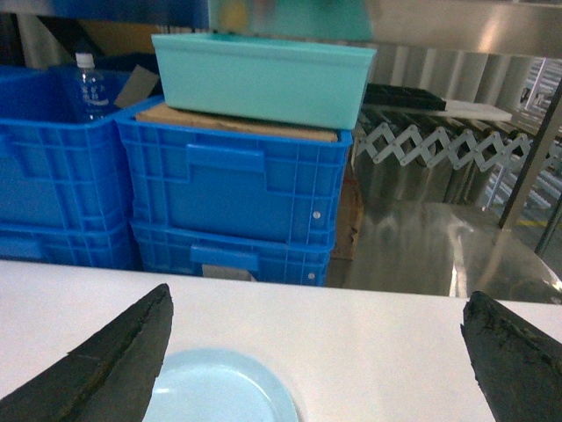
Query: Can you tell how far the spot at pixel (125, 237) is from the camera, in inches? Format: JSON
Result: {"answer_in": 21.7}
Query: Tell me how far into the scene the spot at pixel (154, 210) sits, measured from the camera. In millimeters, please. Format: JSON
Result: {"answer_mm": 525}
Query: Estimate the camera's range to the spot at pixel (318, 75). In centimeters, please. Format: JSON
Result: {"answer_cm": 47.3}
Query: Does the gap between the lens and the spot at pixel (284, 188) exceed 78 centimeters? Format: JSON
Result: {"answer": false}
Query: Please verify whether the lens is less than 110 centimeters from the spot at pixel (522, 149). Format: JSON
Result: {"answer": false}
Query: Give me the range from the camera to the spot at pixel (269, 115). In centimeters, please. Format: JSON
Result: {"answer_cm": 51.6}
